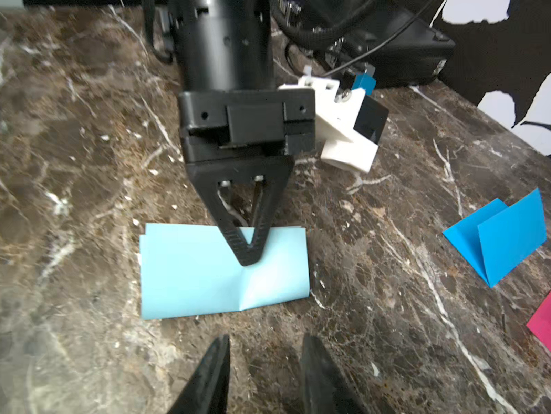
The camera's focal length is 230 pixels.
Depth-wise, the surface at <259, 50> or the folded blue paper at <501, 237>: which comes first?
surface at <259, 50>

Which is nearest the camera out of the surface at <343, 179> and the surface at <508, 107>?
surface at <343, 179>

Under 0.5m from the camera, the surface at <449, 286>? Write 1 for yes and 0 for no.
1

